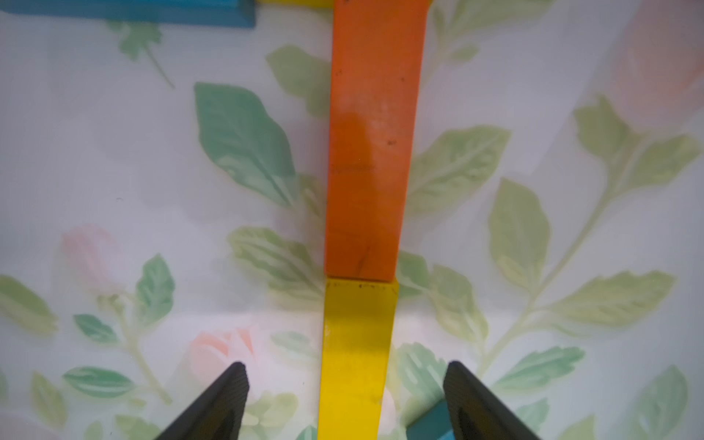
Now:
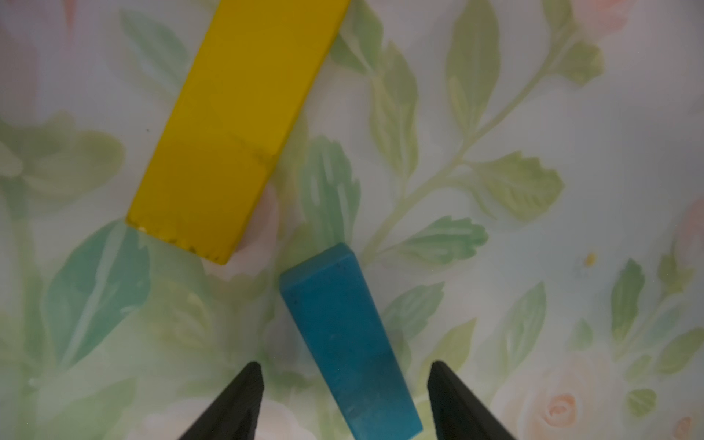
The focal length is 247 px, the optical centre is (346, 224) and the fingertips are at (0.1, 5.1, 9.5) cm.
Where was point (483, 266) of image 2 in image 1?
[589, 374]
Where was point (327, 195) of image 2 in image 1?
[422, 375]
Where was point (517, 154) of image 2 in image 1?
[597, 279]
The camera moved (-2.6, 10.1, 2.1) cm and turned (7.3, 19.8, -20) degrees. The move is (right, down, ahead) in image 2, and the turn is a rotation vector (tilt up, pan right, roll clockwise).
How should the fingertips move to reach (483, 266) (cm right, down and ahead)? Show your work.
Same point in image 1: (589, 374)
Lens distortion: small
Without the rotation = (589, 374) rotated by (-7.3, -19.8, 20) degrees = (417, 438)
Disparity in y = 438 - 266 = 172 px
Pixels from centre = 438 - 224 = 214 px
Depth = (focal length * move down - pixels from centre * move ahead) / disparity = (247 * 10.1 - 214 * 2.1) / 172 = (2494.7 - 449.4) / 172 = 2045.3 / 172 = 11.9 cm
Right of the camera = (x - centre x) * depth / focal length = (483 - 346) * 11.9 / 247 = 6.6 cm
Down from the camera = (y - centre y) * depth / focal length = (266 - 224) * 11.9 / 247 = 2.0 cm
From the fingertips = (right, down, depth) - fingertips = (6.6, 2.0, 11.9) - (0.1, 5.1, 9.5) = (6.5, -3.1, 2.4) cm
Would the fingertips close on that exact spot? no
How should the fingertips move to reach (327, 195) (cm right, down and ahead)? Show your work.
Same point in image 1: (422, 375)
Lens distortion: small
Without the rotation = (422, 375) rotated by (-7.3, -19.8, 20) degrees = (273, 424)
Disparity in y = 424 - 195 = 229 px
Pixels from centre = 424 - 224 = 200 px
Depth = (focal length * move down - pixels from centre * move ahead) / disparity = (247 * 10.1 - 200 * 2.1) / 229 = (2494.7 - 420) / 229 = 2074.7 / 229 = 9.1 cm
Right of the camera = (x - centre x) * depth / focal length = (327 - 346) * 9.1 / 247 = -0.7 cm
Down from the camera = (y - centre y) * depth / focal length = (195 - 224) * 9.1 / 247 = -1.1 cm
From the fingertips = (right, down, depth) - fingertips = (-0.7, -1.1, 9.1) - (0.1, 5.1, 9.5) = (-0.8, -6.2, -0.4) cm
Would the fingertips close on that exact spot? no
